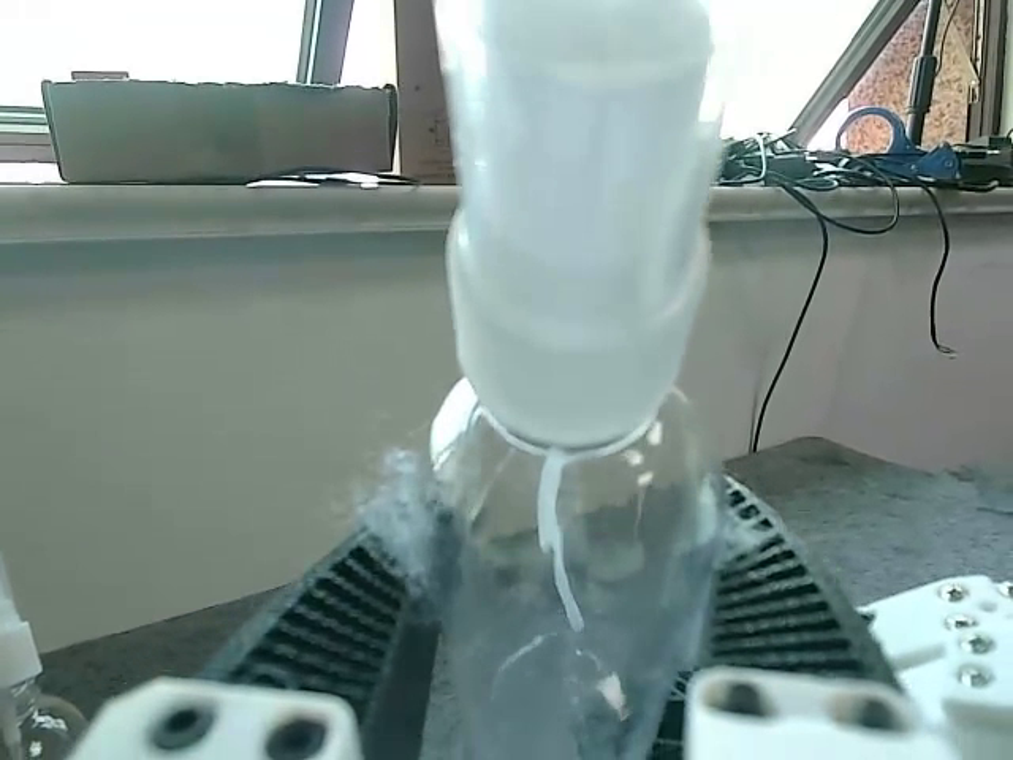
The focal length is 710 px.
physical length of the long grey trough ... 20.2 centimetres.
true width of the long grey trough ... 5.7 centimetres.
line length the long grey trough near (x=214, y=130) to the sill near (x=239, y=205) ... 4.5 centimetres.
